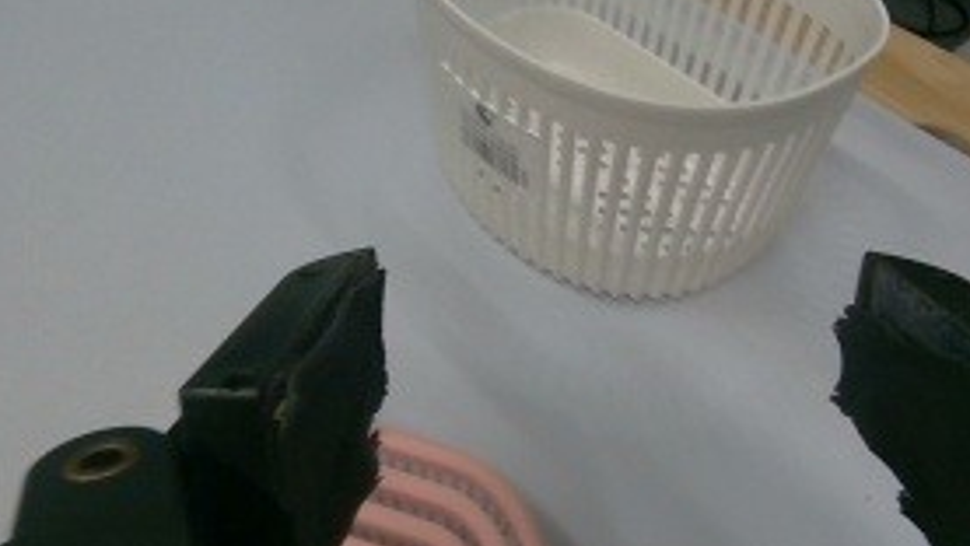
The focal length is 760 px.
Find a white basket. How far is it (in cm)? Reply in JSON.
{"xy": [635, 106], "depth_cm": 20.0}
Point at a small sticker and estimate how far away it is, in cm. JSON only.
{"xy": [495, 152], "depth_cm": 24.7}
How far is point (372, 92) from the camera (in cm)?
34.6
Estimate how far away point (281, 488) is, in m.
0.07
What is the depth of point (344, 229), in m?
0.30
